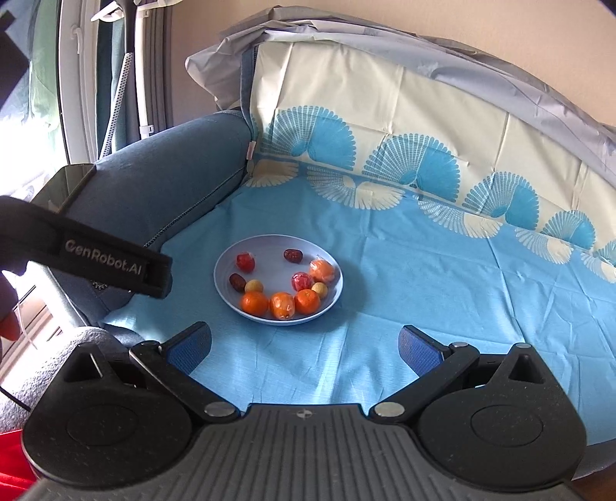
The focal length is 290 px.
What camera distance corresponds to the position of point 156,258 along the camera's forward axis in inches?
4.34

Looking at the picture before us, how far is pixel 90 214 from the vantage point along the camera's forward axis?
31.9 centimetres

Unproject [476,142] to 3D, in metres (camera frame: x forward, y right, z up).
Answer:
(0.633, 0.461, 0.314)

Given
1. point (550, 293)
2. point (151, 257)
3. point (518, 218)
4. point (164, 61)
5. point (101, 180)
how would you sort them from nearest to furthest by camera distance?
1. point (151, 257)
2. point (101, 180)
3. point (550, 293)
4. point (518, 218)
5. point (164, 61)

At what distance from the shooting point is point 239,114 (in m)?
0.750

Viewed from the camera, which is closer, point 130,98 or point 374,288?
point 374,288

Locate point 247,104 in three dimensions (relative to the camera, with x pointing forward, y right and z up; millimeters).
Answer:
(734, -165, 441)

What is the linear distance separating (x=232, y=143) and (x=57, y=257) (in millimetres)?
667

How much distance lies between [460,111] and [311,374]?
0.722m

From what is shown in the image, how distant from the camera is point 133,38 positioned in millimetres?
543

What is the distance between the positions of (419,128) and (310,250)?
465 millimetres

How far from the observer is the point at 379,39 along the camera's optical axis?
0.565 meters

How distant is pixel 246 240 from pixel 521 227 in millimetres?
774

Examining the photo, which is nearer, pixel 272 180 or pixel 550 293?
pixel 550 293

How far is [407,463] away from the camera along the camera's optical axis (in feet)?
0.132

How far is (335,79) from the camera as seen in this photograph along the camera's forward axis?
2.147 feet

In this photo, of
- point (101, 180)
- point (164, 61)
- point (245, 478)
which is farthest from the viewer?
point (164, 61)

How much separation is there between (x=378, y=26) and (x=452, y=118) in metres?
0.336

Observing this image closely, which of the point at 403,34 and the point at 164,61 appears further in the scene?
the point at 164,61

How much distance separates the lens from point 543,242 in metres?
0.633

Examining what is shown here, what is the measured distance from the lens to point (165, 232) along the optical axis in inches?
18.55

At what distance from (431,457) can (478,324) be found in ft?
1.523

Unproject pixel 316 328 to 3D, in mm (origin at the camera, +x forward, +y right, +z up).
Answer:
(389, 15, -97)
